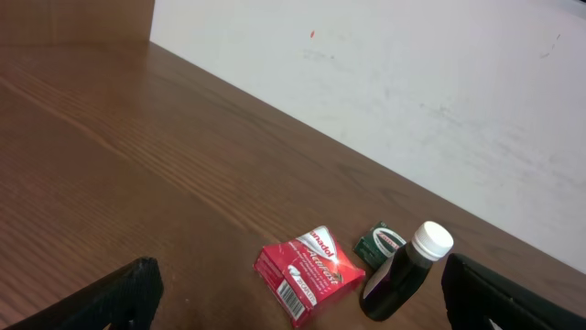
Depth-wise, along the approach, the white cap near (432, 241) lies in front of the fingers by 5.2in.
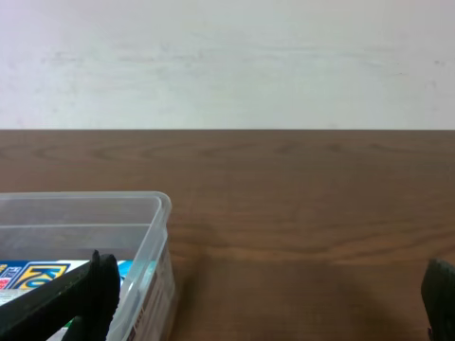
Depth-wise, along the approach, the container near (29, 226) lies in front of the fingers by 6.1in.
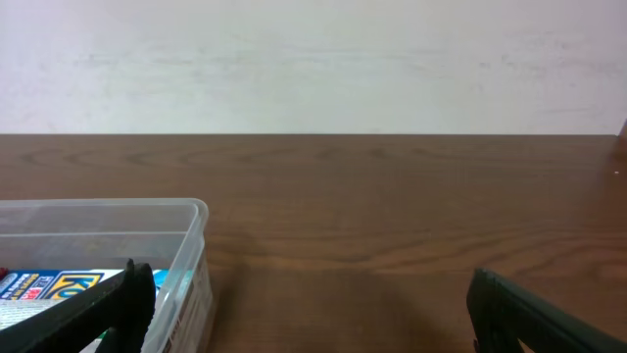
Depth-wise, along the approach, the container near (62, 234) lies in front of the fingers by 6.1in.
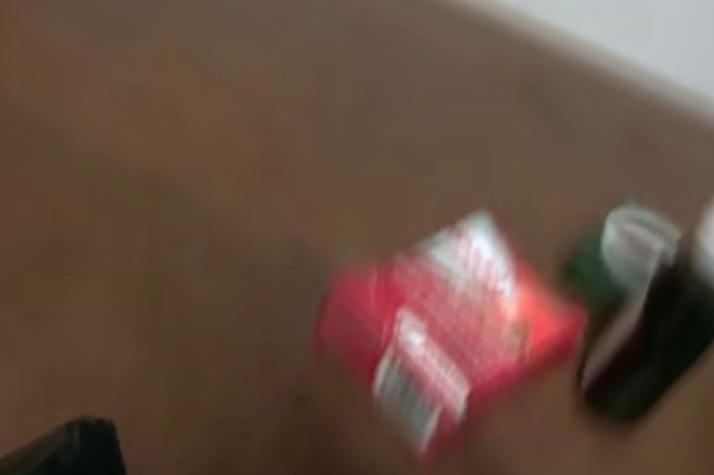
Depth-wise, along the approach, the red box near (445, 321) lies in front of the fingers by 5.9in.
